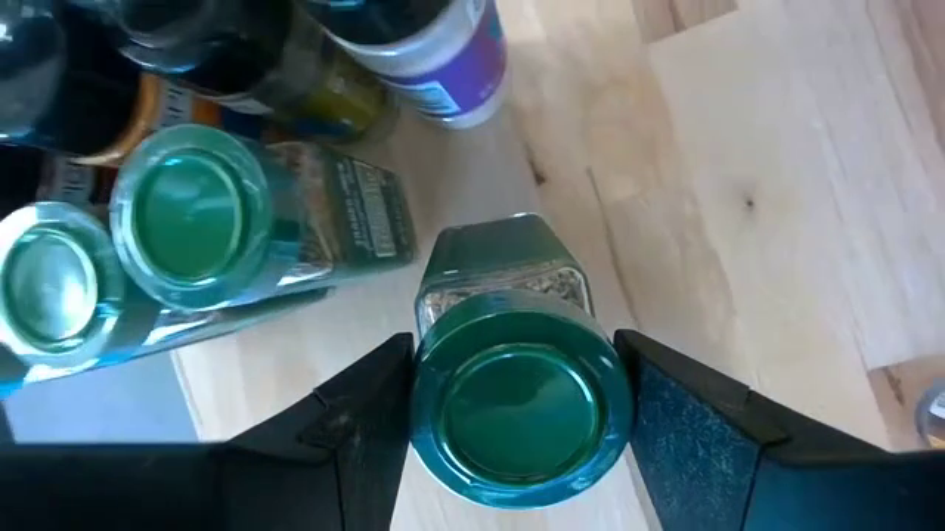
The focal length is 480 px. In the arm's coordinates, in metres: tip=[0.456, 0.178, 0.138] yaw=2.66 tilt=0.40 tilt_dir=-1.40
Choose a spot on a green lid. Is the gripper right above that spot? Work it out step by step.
Green lid: pixel (523, 406)
Spot straight below the gripper: (520, 353)
Error right in the image ≈ 0.004 m
Error up in the image ≈ -0.007 m
Image right, in the arm's axes = (cos(yaw), sin(yaw)) = (cos(2.66), sin(2.66)) = (-0.886, 0.463)
Image up, in the arm's axes = (-sin(yaw), cos(yaw)) = (-0.463, -0.886)
Move = error right × image right + error up × image up = 0.004 × (-0.886, 0.463) + (-0.007) × (-0.463, -0.886) = (0.000, 0.008) m
Goal = tip + move = (0.456, 0.178) + (0.000, 0.008) = (0.456, 0.186) m
Distance to move = √(0.000² + 0.008²) = 0.008 m
Lined up (within 0.02 m)? 0.008 < 0.02, so yes
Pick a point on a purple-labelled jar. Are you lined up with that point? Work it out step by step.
Purple-labelled jar: pixel (440, 67)
Spot straight below the gripper: (520, 353)
Error right in the image ≈ -0.028 m
Error up in the image ≈ 0.077 m
Image right, in the arm's axes = (cos(yaw), sin(yaw)) = (cos(2.66), sin(2.66)) = (-0.886, 0.463)
Image up, in the arm's axes = (-sin(yaw), cos(yaw)) = (-0.463, -0.886)
Move = error right × image right + error up × image up = -0.028 × (-0.886, 0.463) + 0.077 × (-0.463, -0.886) = (-0.011, -0.081) m
Goal = tip + move = (0.456, 0.178) + (-0.011, -0.081) = (0.445, 0.097) m
Distance to move = √((-0.011)² + (-0.081)²) = 0.082 m
Lined up (within 0.02 m)? 0.082 ≥ 0.02, so no
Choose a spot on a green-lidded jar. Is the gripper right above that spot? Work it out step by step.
Green-lidded jar: pixel (222, 216)
Spot straight below the gripper: (520, 353)
Error right in the image ≈ -0.068 m
Error up in the image ≈ 0.031 m
Image right, in the arm's axes = (cos(yaw), sin(yaw)) = (cos(2.66), sin(2.66)) = (-0.886, 0.463)
Image up, in the arm's axes = (-sin(yaw), cos(yaw)) = (-0.463, -0.886)
Move = error right × image right + error up × image up = -0.068 × (-0.886, 0.463) + 0.031 × (-0.463, -0.886) = (0.046, -0.059) m
Goal = tip + move = (0.456, 0.178) + (0.046, -0.059) = (0.502, 0.119) m
Distance to move = √(0.046² + (-0.059)²) = 0.075 m
Lined up (within 0.02 m)? 0.075 ≥ 0.02, so no
